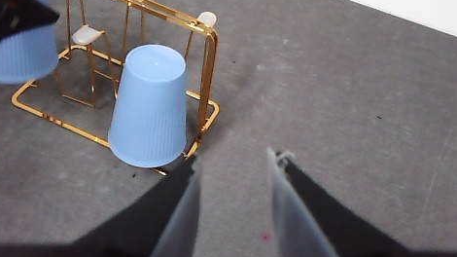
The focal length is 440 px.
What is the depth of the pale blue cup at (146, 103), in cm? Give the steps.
Real size ≈ 12.2 cm
Endpoints: (146, 45), (146, 166)
Size in pixels = 166 − 45 = 121 px
Distance = focal length × real size ÷ size in pixels = 440 × 12.2 ÷ 121 = 44.4 cm
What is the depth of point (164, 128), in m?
0.419
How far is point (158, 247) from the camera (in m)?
0.081
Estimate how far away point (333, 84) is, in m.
0.649
